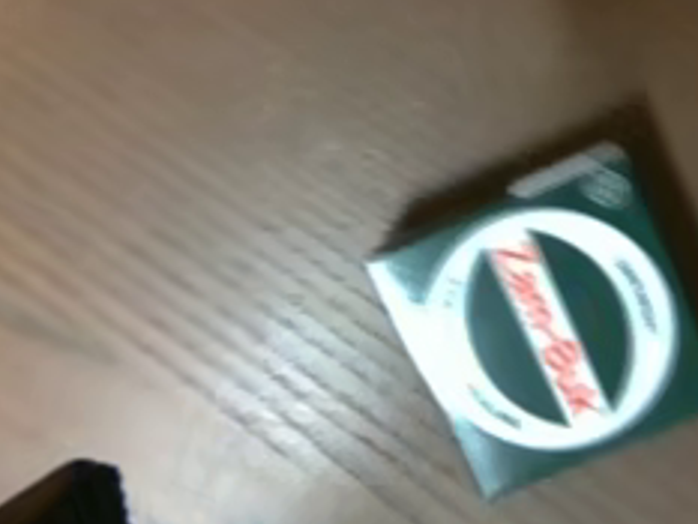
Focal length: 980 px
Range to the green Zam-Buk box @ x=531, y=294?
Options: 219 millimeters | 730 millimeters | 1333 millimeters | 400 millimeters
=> 219 millimeters
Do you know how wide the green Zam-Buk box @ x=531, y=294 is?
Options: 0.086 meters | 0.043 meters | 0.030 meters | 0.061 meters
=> 0.061 meters
